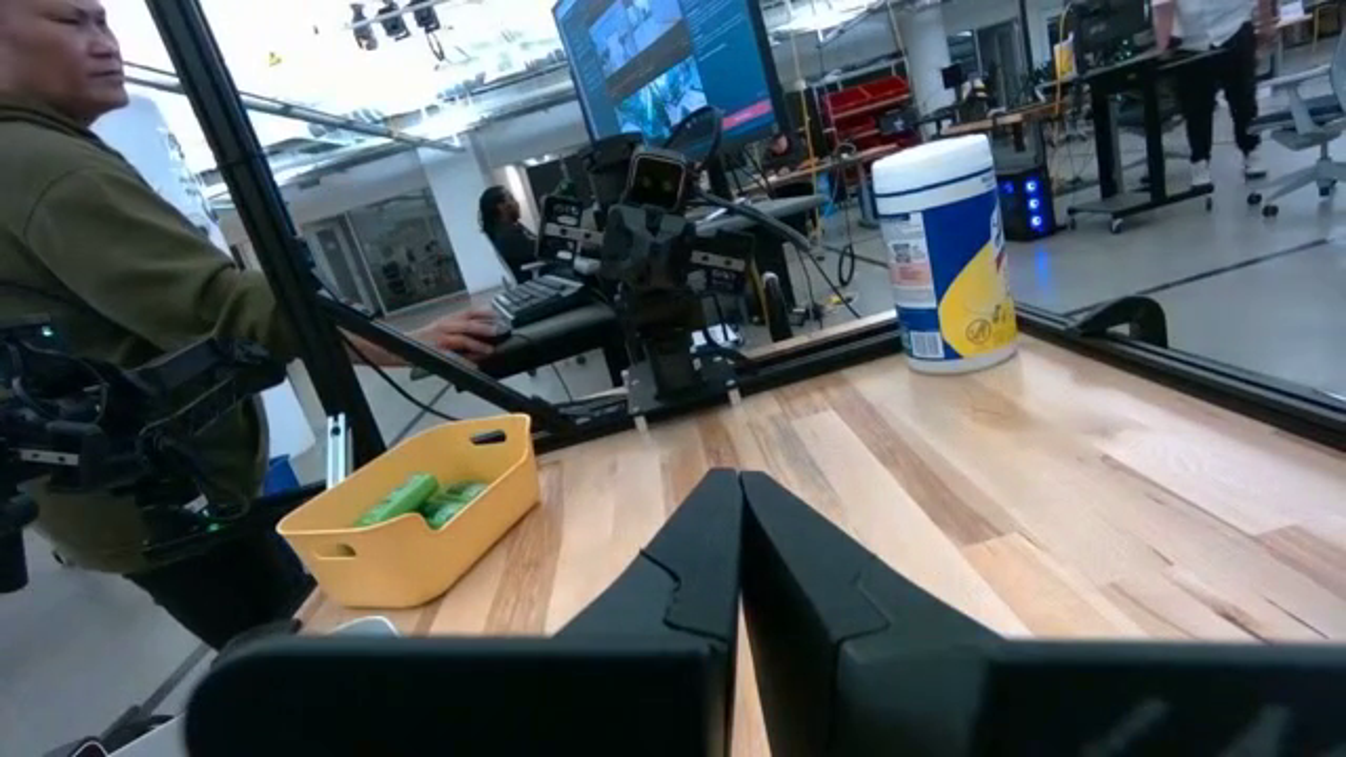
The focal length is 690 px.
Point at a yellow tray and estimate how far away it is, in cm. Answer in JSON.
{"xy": [390, 564], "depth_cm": 49.8}
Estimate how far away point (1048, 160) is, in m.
4.743
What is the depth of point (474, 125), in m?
5.197
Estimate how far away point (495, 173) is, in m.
5.349
